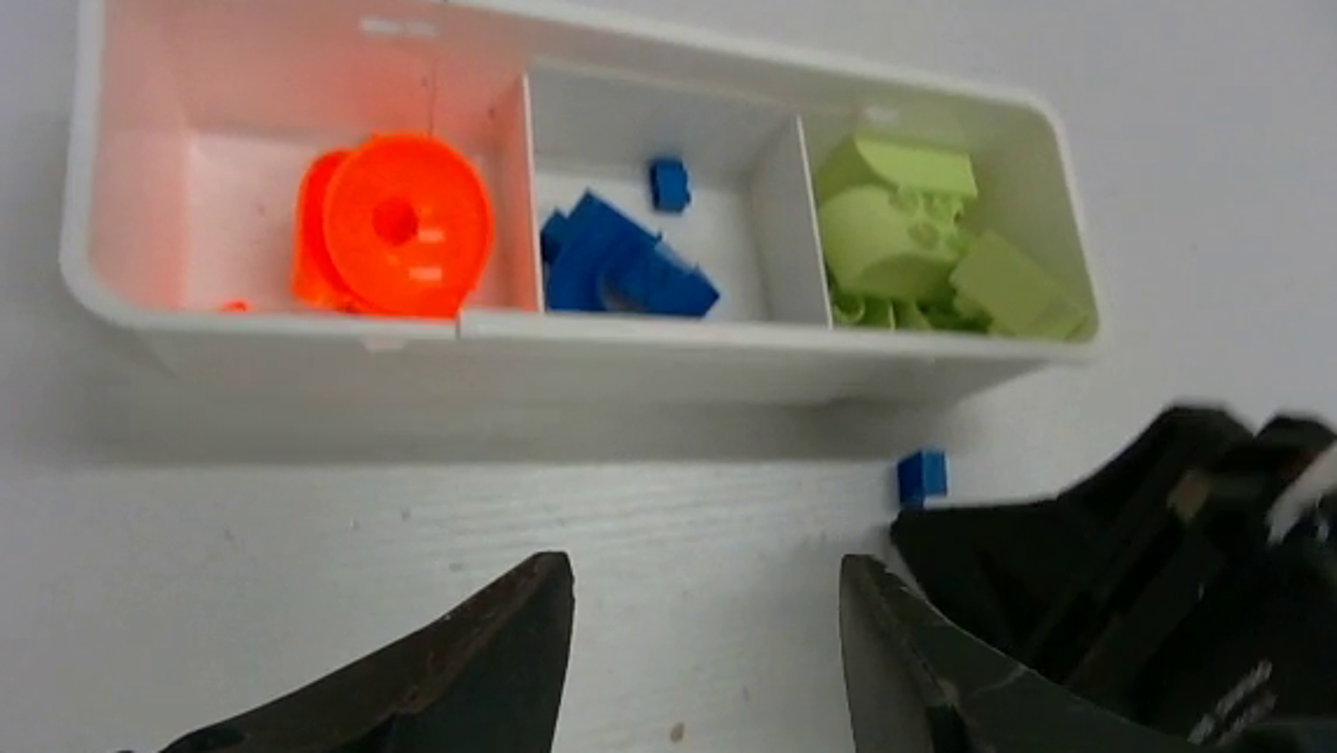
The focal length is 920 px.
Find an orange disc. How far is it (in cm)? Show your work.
Pixel: (407, 216)
Edges: (323, 225), (492, 225)
Span in pixels = 492 − 323 = 169 px
True span ≈ 4.5 cm
Depth = focal length × true span ÷ span in pixels = 920 × 4.5 ÷ 169 = 24.5 cm
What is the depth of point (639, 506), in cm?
28.0
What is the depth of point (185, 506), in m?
0.233
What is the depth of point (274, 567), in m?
0.237
